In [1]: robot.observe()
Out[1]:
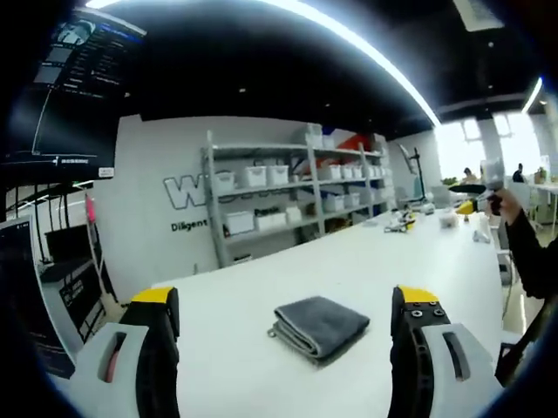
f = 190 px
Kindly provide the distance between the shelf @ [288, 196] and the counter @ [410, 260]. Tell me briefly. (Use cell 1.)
Close to 268.6 centimetres.
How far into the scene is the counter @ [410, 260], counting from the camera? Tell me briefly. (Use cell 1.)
It's about 63.9 centimetres away.
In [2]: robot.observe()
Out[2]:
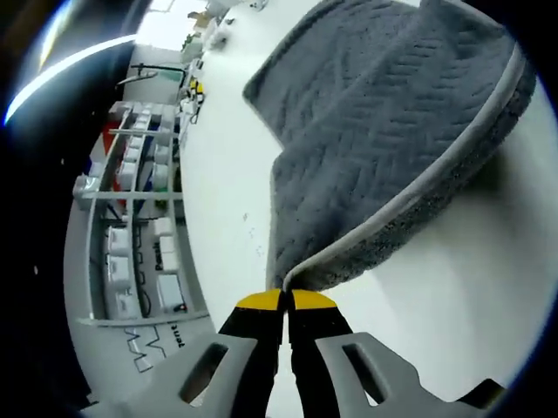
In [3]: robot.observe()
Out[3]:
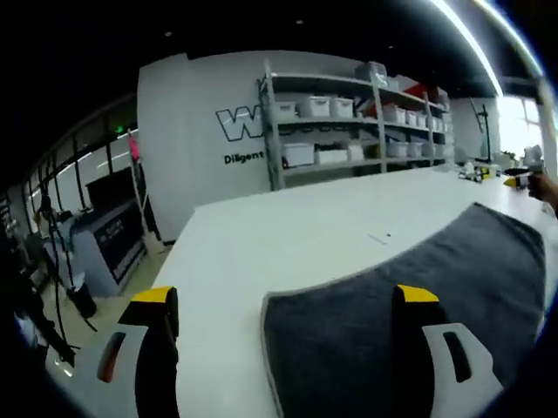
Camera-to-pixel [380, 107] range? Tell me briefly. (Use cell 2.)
15.1 centimetres from the camera.
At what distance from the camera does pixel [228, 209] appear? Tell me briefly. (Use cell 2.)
46.5 centimetres.
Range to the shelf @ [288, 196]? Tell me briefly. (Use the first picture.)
Roughly 325.0 centimetres.
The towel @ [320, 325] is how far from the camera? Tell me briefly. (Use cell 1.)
34.4 centimetres or so.
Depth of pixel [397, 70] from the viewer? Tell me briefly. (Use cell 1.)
It's roughly 160.1 centimetres from the lens.
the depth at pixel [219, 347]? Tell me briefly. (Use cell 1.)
Around 35.1 centimetres.
